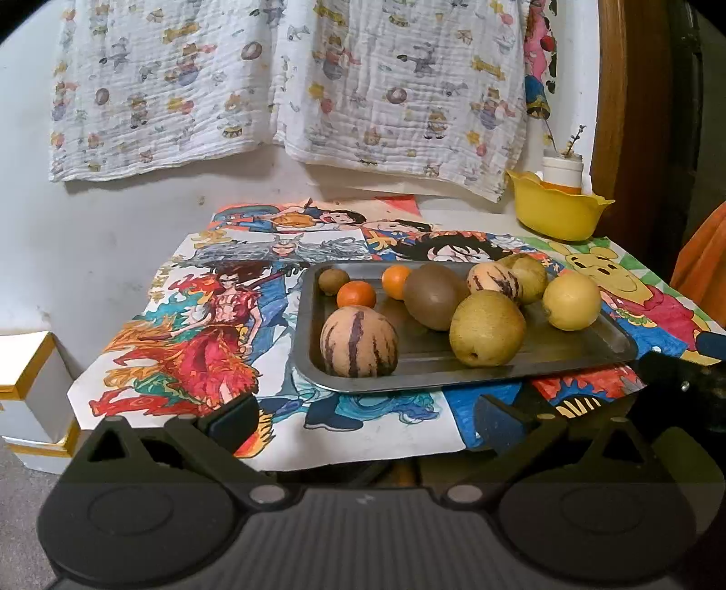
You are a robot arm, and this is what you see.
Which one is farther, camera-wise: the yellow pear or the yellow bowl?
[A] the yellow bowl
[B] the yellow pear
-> [A]
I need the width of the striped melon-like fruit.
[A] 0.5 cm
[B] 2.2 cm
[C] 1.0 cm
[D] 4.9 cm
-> [D]
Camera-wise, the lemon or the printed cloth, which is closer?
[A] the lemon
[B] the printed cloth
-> [A]
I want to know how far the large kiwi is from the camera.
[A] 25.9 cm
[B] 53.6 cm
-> [A]
